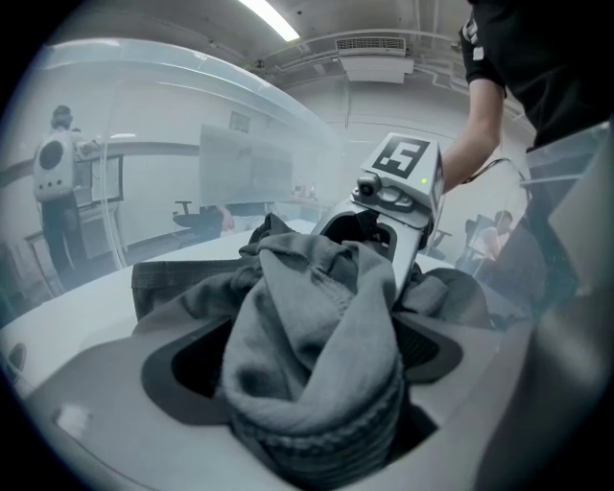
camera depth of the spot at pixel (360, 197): 0.166 m
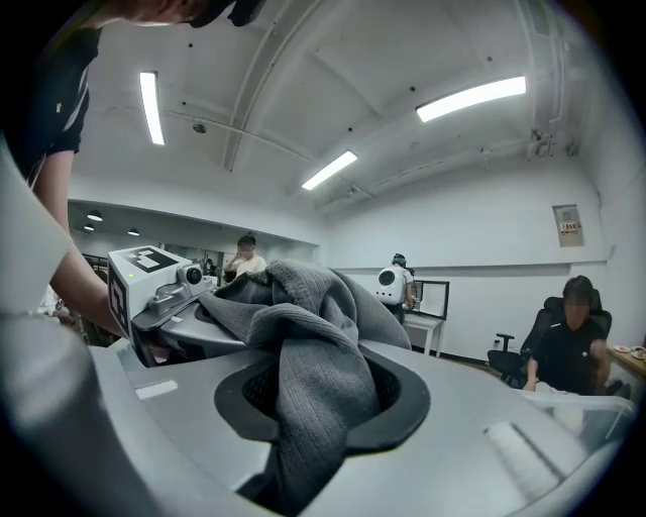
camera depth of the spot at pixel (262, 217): 3.279 m
